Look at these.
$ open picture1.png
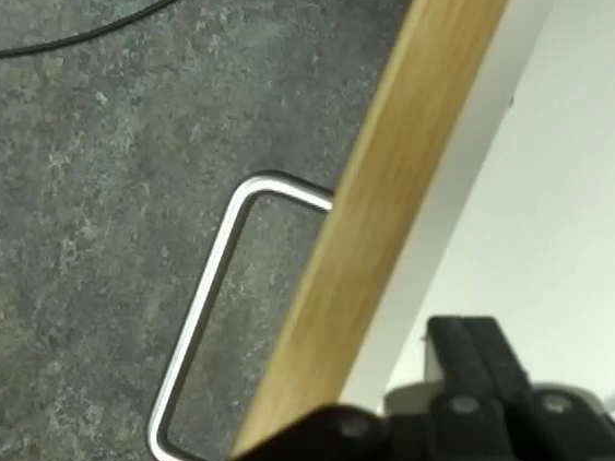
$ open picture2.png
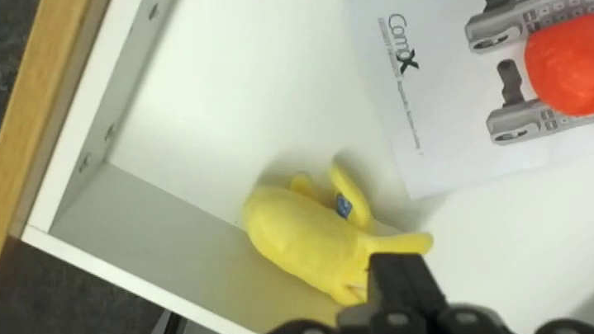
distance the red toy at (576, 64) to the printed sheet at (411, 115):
9.8 centimetres
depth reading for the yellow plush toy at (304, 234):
38.7 centimetres
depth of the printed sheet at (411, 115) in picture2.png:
38.8 centimetres
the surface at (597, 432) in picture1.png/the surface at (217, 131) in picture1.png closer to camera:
the surface at (597, 432) in picture1.png
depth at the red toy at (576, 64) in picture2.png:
33.0 centimetres
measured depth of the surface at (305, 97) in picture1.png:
103.7 centimetres
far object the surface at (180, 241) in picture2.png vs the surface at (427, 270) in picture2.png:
the surface at (180, 241) in picture2.png
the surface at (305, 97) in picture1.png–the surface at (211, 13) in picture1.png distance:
16.0 centimetres
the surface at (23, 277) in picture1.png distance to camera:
112.4 centimetres
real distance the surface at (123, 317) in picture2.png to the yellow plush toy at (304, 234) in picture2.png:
127.2 centimetres
